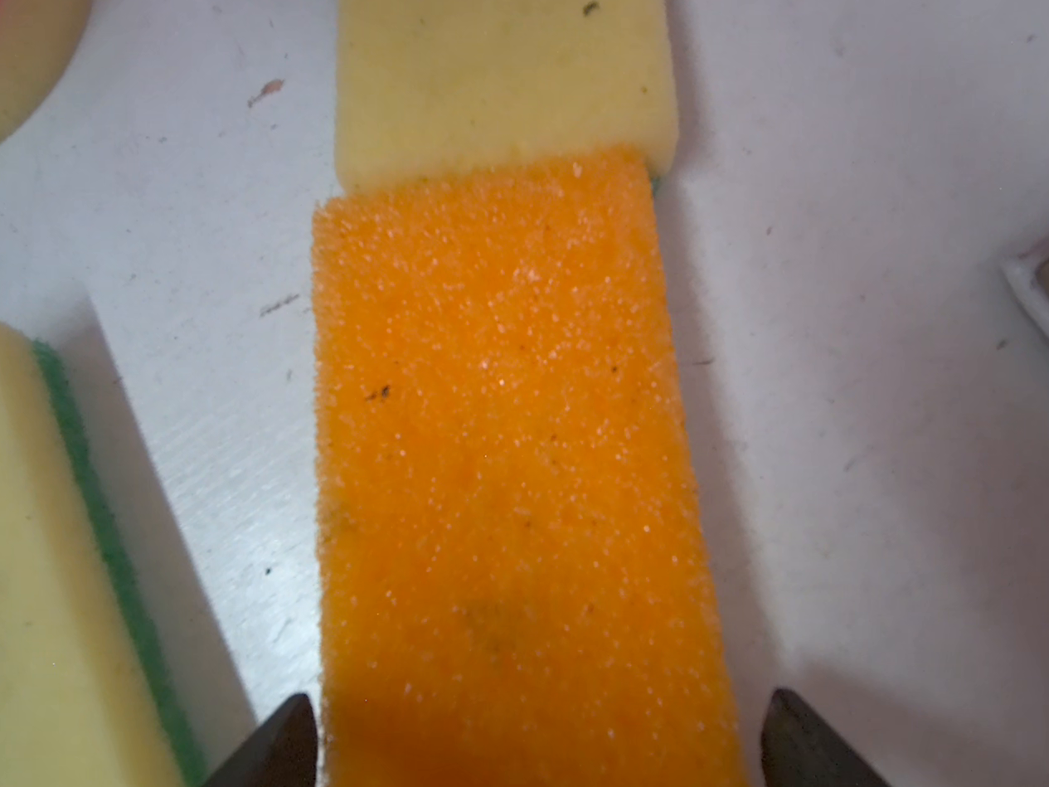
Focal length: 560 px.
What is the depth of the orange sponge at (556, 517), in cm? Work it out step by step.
True span ≈ 6.5 cm
Edge pixels: (321, 533), (696, 508)
Span in pixels = √((696 - 321)² + (533 - 508)²) = 376 px
Depth = focal length × true span / span in pixels = 560 × 6.5 / 376 = 9.7 cm
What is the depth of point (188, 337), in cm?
13.5
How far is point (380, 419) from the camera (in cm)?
10.1
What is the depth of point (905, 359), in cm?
11.5
